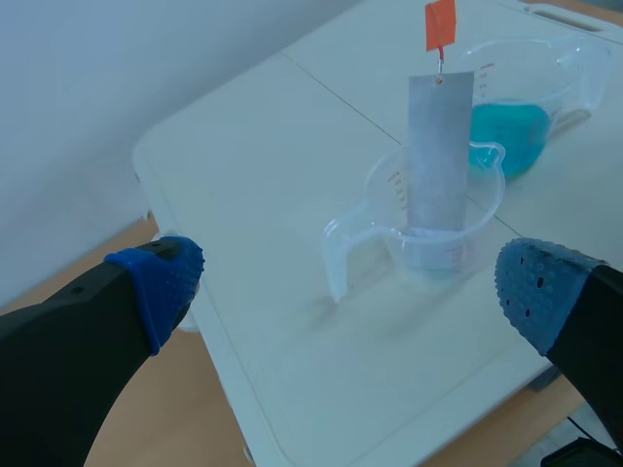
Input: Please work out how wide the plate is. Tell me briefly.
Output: About 1.7 inches across.
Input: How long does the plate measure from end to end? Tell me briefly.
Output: 4.8 inches, roughly.
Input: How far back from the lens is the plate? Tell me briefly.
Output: Roughly 11.2 inches.
